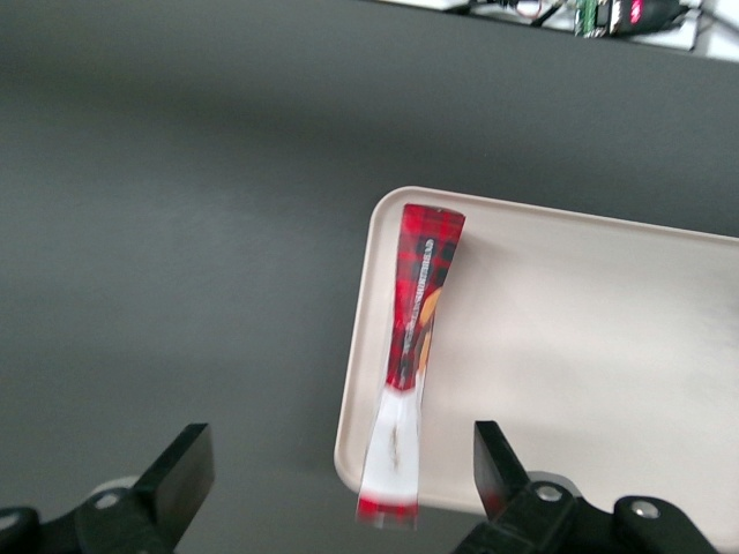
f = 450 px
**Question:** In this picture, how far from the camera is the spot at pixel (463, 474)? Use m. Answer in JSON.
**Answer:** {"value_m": 0.390}

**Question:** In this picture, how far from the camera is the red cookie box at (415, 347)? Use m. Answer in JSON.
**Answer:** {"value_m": 0.284}

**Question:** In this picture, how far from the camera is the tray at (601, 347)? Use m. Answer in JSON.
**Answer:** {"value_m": 0.385}

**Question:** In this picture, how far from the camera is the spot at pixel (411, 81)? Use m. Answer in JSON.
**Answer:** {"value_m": 0.383}

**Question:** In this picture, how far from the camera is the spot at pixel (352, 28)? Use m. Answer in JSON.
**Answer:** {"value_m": 0.382}

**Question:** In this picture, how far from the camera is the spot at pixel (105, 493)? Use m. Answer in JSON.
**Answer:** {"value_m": 0.104}

